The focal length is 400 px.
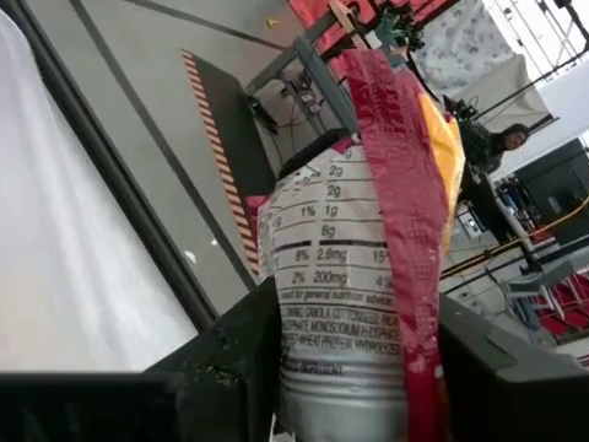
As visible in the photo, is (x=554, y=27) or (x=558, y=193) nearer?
(x=558, y=193)

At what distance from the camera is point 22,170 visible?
33.2cm

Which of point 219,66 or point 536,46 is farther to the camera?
point 536,46

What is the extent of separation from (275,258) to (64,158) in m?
0.35

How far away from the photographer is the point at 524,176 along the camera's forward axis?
8.119ft

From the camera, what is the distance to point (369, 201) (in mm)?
83

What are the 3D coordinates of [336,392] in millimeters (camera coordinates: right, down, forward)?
(8, 33, 76)

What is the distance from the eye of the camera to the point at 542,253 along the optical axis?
2505 mm

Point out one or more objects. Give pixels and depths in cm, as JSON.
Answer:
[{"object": "packet", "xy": [390, 184], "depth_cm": 8.1}]

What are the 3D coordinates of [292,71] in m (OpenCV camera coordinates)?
(-0.012, -1.019, 2.710)

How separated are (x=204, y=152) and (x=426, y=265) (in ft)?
6.62

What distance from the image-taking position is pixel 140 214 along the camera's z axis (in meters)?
0.39

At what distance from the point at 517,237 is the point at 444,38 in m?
2.49

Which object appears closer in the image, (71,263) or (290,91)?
(71,263)

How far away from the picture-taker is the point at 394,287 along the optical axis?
7.6 cm

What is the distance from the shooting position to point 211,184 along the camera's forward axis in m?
1.93

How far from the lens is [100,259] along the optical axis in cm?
34.7

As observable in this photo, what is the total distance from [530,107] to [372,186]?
4.00m
